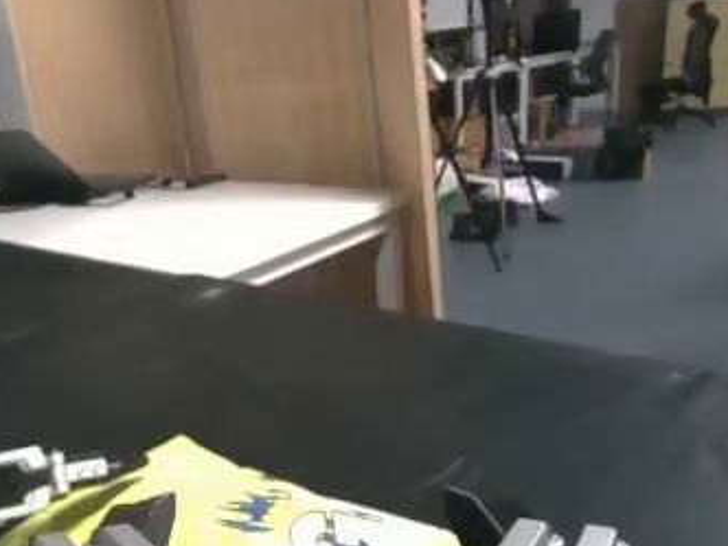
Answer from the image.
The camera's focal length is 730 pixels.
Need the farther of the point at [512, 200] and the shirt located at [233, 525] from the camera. point at [512, 200]
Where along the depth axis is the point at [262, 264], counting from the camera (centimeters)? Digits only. 111.6
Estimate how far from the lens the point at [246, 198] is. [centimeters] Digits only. 155.2
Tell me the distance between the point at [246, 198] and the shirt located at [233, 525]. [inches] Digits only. 47.7
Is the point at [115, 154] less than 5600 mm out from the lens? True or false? true
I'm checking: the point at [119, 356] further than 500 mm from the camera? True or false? true
